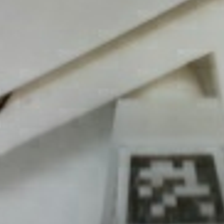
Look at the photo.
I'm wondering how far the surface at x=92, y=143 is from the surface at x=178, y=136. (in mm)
Around 56 millimeters.
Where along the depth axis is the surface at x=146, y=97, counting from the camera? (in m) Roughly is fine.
Around 0.12 meters.
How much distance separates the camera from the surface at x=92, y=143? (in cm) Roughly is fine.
Around 15 centimeters.
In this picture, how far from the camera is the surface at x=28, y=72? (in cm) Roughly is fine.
Around 12 centimeters.
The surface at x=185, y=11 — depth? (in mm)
Around 108 millimeters.
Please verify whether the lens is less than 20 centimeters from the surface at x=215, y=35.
Yes.
